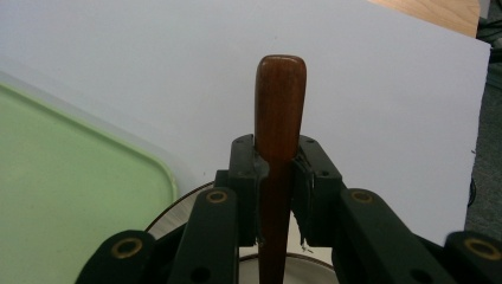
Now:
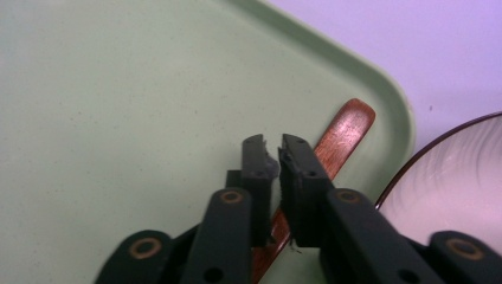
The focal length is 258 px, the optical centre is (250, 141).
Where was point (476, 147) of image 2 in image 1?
hidden
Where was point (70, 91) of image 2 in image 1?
out of view
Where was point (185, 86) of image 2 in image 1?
[24, 189]
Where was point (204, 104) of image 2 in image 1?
[38, 200]
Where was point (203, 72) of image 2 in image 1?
[38, 175]
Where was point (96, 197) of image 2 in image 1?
out of view
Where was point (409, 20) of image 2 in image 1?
[192, 112]
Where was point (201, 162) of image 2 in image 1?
[35, 245]
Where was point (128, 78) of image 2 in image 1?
out of view
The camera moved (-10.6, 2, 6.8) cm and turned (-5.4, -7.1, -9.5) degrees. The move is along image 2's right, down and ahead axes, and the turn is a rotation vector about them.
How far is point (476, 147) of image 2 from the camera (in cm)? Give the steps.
Same point in image 1: hidden, so can't triangulate
Depth by eye ≈ 10.7 cm
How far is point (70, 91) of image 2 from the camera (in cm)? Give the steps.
Same point in image 1: out of view, so can't triangulate
Depth by eye ≈ 13.6 cm
